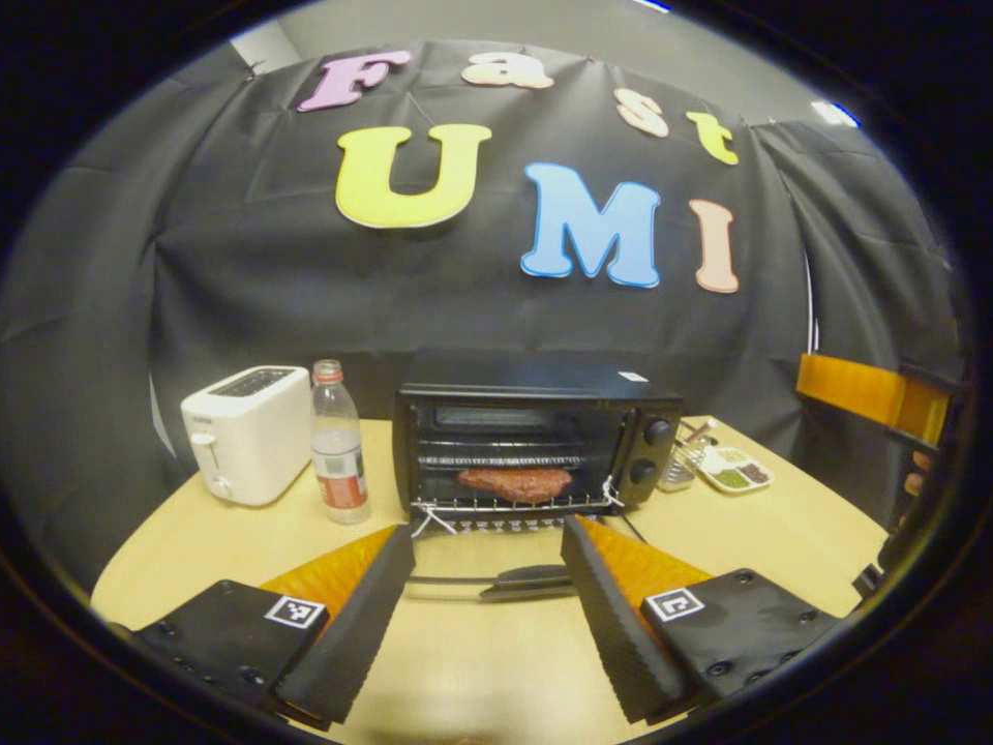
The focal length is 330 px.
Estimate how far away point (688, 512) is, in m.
0.398
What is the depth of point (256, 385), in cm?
41.9
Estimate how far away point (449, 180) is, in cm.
57.9
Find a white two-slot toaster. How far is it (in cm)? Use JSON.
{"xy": [248, 415], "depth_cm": 33.9}
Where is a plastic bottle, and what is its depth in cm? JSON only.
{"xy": [335, 436], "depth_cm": 34.0}
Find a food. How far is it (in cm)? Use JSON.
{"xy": [523, 484], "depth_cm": 36.8}
